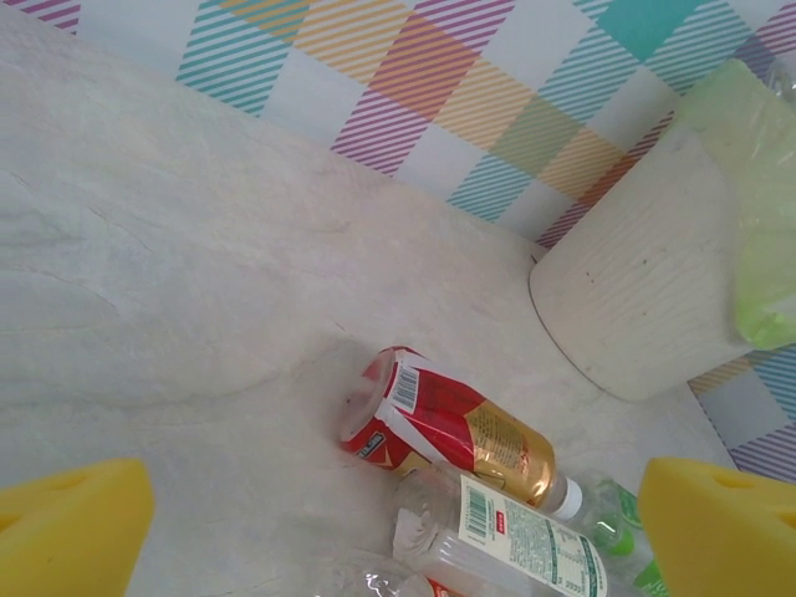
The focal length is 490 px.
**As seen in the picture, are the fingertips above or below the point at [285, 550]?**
above

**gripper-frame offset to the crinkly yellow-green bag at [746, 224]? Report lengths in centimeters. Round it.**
30 centimeters to the right, 5 centimeters down, 33 centimeters forward

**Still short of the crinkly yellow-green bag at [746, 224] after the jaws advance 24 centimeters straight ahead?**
yep

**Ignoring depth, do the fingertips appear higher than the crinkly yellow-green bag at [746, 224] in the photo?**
nope

